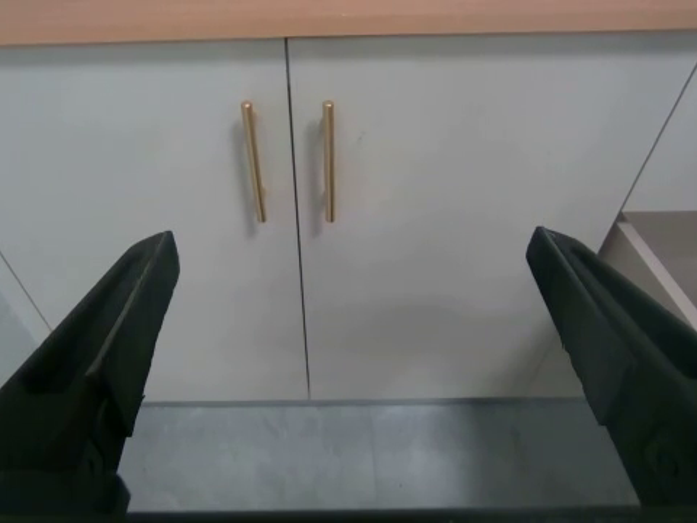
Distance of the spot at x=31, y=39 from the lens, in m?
0.395 meters, roughly.
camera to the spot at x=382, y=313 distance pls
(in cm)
The spot at x=382, y=313 sits about 70.7 centimeters away.
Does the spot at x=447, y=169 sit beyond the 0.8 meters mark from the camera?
no
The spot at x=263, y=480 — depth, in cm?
It's about 86.2 centimeters away.
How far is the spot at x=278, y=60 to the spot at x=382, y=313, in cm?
Approximately 39.5 centimeters.
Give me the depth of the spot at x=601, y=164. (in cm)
The depth is 55.1 centimeters.
